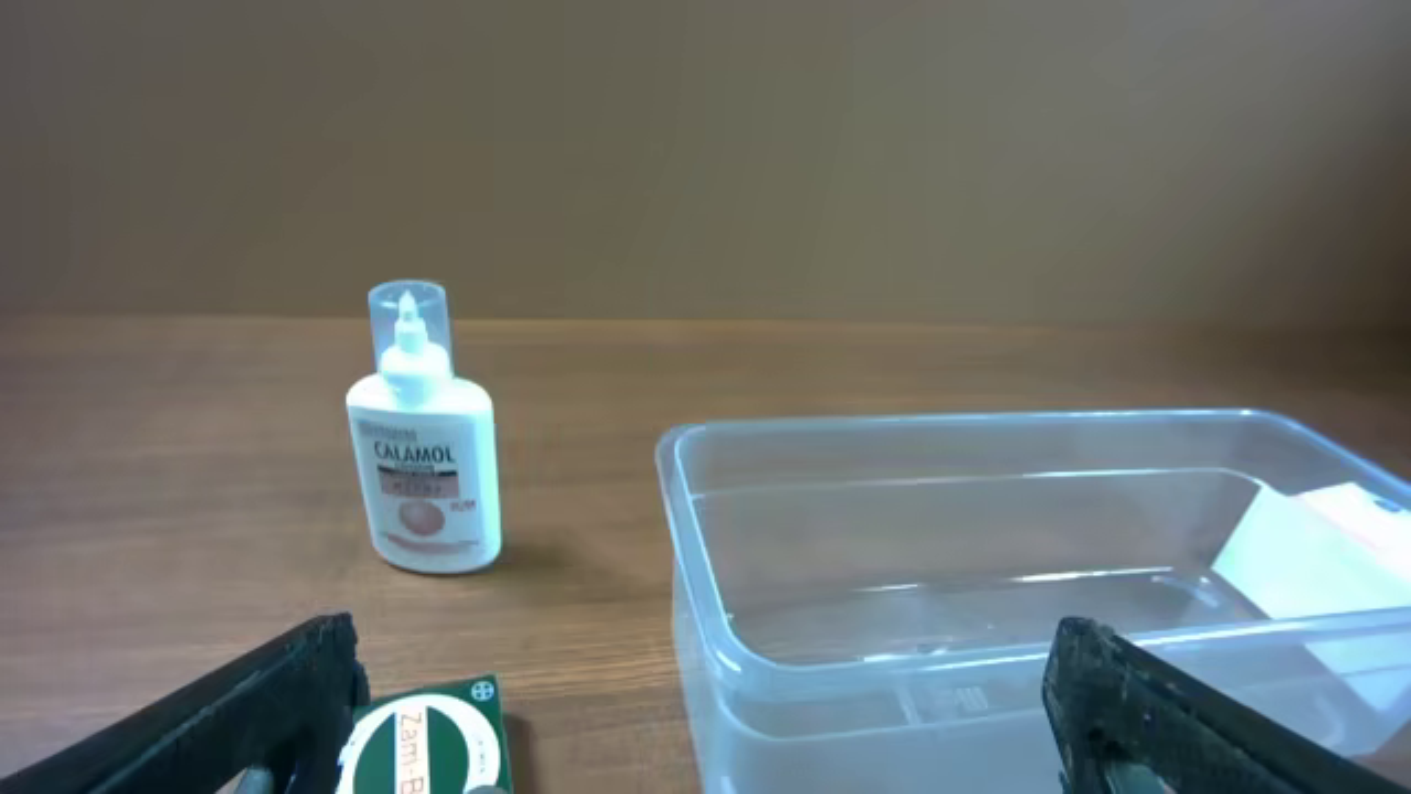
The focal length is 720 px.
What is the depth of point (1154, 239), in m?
0.687
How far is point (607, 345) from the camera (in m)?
0.581
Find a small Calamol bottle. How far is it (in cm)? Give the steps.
Pixel: (419, 462)
Endpoints: (351, 436), (491, 420)
Size in the image = √((491 − 351)² + (436 − 420)²) = 141 px
True size ≈ 6.1 cm
Distance from the camera = focal length × true size ÷ size in the image = 720 × 6.1 ÷ 141 = 31.1 cm
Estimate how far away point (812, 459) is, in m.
0.311
